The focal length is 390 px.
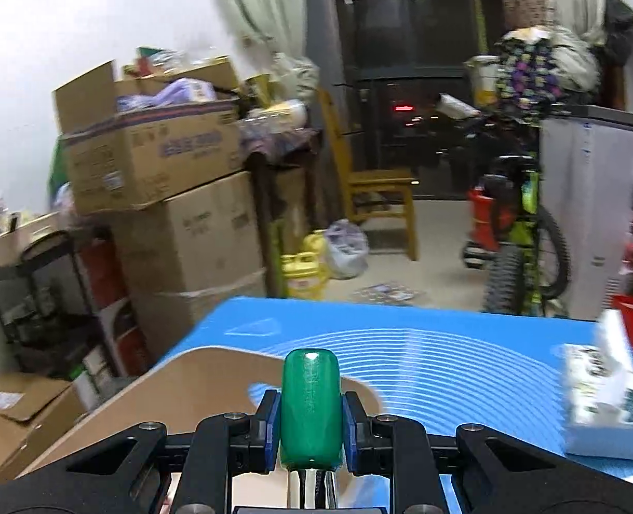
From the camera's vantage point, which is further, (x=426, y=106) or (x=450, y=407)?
(x=426, y=106)

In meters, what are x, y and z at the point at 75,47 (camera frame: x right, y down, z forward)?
(-1.001, -0.936, 1.237)

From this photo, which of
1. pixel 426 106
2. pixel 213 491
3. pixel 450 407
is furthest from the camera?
pixel 426 106

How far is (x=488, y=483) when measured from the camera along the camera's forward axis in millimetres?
59

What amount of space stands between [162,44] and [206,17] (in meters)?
0.309

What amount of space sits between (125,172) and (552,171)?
1661mm

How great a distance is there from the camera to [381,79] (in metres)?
2.885

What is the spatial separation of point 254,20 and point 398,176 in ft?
3.695

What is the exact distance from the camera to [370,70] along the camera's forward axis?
2.871m

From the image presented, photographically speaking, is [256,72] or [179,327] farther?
[256,72]

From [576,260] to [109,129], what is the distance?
1589 mm

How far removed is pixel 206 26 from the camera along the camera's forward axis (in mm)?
1810

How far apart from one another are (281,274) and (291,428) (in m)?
1.432

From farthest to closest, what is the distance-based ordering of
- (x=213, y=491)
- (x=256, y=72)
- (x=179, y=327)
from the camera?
(x=256, y=72), (x=179, y=327), (x=213, y=491)

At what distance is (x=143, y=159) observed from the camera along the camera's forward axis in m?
0.838

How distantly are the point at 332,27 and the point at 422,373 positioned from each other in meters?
2.250

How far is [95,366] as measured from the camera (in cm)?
101.6

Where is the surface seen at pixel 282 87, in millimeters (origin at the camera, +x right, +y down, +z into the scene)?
(-161, -832, 1768)

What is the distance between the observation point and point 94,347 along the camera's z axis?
1022 mm

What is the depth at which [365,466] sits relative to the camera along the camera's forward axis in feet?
0.280

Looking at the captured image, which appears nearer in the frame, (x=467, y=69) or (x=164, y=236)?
(x=164, y=236)

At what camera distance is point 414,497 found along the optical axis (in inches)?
2.27

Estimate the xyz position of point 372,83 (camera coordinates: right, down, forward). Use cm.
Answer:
(44.3, -142.5, 291.4)
